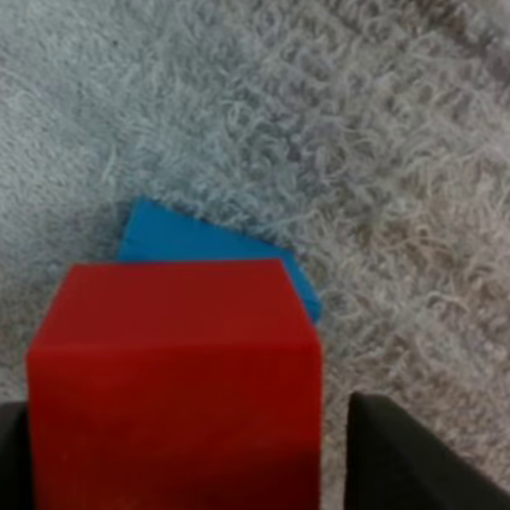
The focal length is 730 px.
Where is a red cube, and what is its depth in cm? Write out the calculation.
Pixel: (175, 372)
Opposite edges: (28, 385), (320, 385)
Span in pixels = 320 − 28 = 292 px
True span ≈ 4.0 cm
Depth = focal length × true span / span in pixels = 730 × 4.0 / 292 = 10.0 cm
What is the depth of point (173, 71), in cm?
16.1
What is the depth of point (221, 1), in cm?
15.6
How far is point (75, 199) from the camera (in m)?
0.17
